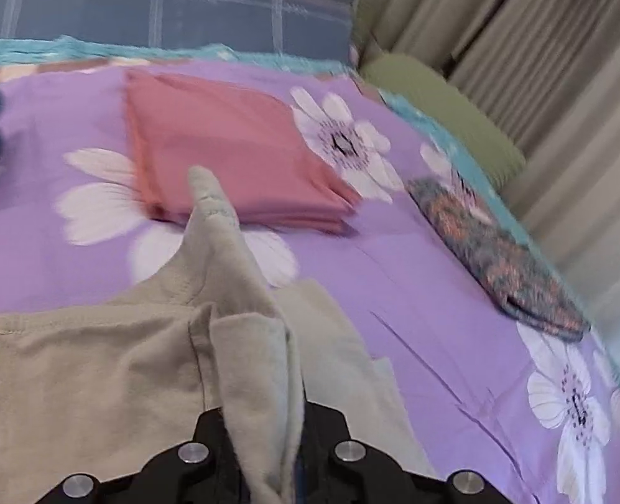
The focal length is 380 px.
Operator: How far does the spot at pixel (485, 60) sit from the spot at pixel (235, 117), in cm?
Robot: Around 97.8 centimeters.
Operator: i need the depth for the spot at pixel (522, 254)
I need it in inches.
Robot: Around 21.1 inches.
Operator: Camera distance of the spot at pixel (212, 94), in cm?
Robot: Around 43.9 centimeters.
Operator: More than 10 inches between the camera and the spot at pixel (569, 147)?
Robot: Yes.
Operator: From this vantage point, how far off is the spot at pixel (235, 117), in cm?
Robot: Around 41.5 centimeters.
